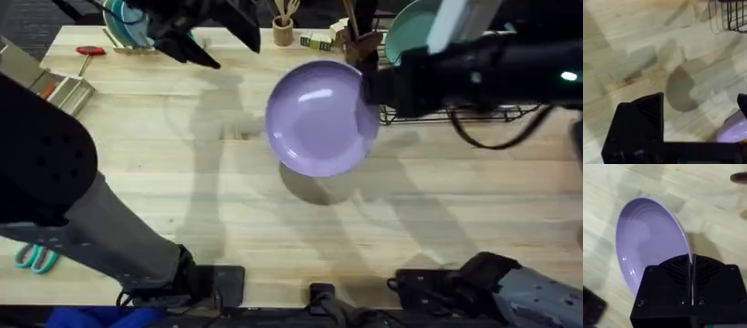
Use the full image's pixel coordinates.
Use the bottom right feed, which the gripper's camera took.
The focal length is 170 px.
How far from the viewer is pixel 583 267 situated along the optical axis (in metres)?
0.555

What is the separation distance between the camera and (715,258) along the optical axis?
0.421 m

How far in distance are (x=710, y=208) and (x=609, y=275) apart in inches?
13.85

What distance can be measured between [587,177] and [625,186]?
0.155m

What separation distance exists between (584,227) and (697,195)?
1.232 ft

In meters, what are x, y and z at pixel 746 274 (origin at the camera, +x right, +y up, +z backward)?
(0.202, -0.070, -0.390)

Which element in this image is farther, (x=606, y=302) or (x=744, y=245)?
(x=606, y=302)

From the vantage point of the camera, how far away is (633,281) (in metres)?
0.250

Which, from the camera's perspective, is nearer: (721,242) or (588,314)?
(721,242)

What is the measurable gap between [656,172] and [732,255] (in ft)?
1.108

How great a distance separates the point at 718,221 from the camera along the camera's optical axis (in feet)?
1.412

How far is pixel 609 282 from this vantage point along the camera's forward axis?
517mm

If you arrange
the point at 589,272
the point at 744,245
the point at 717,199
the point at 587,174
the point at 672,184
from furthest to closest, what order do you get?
1. the point at 587,174
2. the point at 589,272
3. the point at 672,184
4. the point at 717,199
5. the point at 744,245

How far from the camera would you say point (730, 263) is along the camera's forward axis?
0.406 m

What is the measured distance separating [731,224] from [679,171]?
0.732ft

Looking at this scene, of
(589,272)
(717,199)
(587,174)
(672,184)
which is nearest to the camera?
(717,199)

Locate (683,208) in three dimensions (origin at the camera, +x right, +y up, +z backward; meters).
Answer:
(0.054, 0.106, -0.470)

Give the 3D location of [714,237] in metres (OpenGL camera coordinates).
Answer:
(0.131, 0.024, -0.429)

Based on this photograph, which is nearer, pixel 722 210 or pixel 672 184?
pixel 722 210

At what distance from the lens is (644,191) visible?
20.60 inches

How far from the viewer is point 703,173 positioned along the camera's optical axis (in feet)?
1.518

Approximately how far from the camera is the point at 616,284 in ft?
1.665

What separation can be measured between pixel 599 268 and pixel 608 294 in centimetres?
8.4
